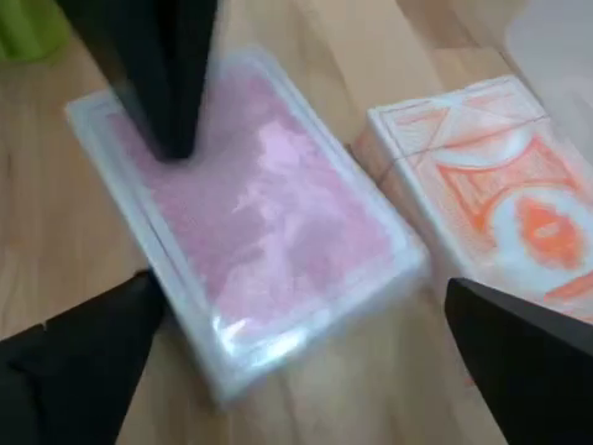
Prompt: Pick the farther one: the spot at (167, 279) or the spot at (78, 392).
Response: the spot at (167, 279)

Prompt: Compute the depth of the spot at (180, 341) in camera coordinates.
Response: 10.6 cm

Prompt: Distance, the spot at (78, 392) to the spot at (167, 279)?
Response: 3.2 cm

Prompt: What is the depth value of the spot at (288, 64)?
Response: 16.1 cm

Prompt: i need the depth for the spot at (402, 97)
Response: 16.5 cm

